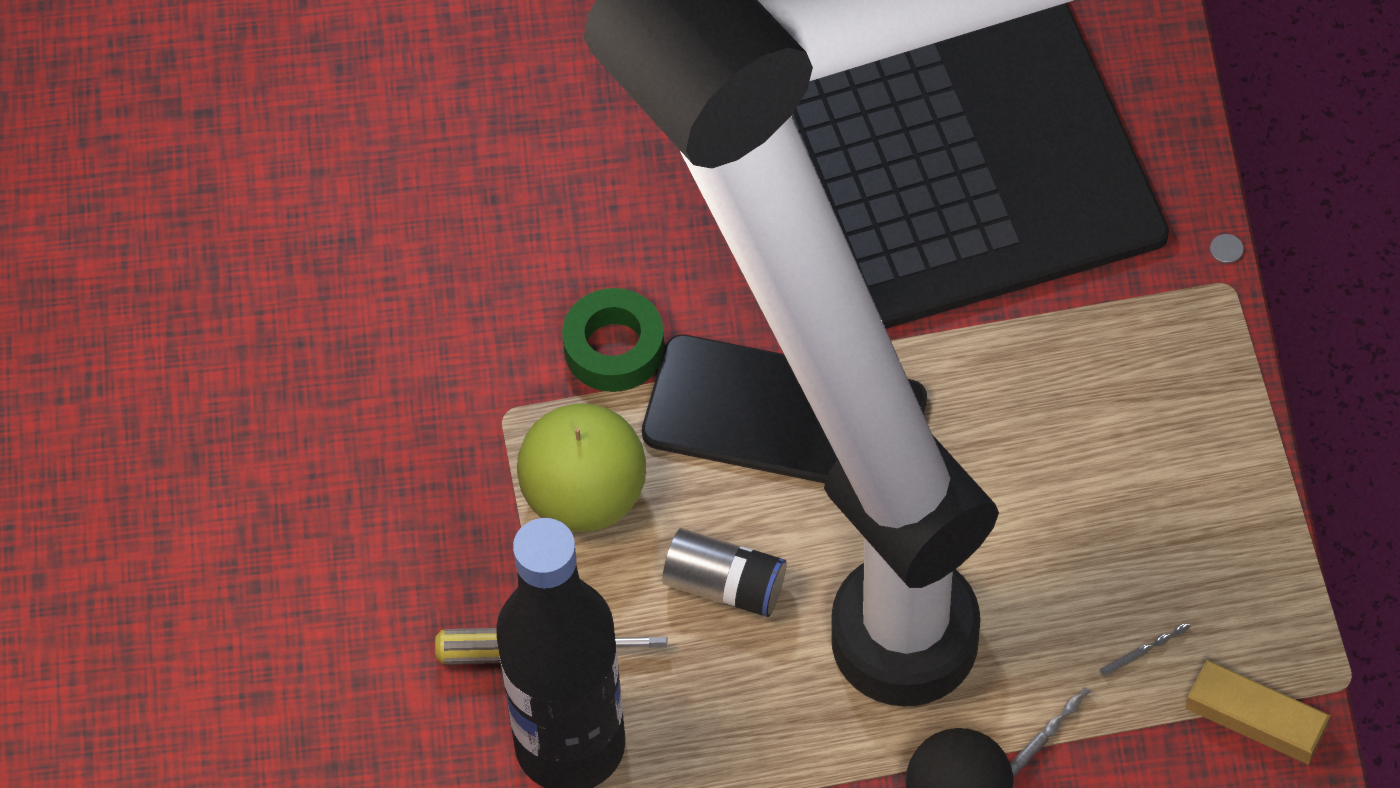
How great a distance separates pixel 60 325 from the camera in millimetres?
2231

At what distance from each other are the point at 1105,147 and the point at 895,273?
0.150 meters

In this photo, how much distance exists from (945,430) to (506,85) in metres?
0.348

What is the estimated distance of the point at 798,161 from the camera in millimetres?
1576

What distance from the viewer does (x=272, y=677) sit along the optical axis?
211.7 cm

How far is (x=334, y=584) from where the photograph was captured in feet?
7.036

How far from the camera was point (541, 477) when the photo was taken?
2.110m

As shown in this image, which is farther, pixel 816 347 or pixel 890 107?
pixel 890 107

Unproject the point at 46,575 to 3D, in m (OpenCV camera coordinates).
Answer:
(-0.362, 0.101, 2.152)

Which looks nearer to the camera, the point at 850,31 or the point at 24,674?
the point at 850,31

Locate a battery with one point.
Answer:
[724, 572]

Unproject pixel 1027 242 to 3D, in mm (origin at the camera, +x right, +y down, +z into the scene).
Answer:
(188, -87, 2228)

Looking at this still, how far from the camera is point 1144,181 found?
2247 mm

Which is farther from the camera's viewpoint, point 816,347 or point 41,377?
point 41,377

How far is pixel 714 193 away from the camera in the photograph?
61.91 inches

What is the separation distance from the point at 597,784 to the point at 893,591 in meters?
0.199

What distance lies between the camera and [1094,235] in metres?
2.229

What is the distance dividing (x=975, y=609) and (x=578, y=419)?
239 mm

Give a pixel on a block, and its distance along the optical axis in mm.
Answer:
[1257,712], 2072 mm
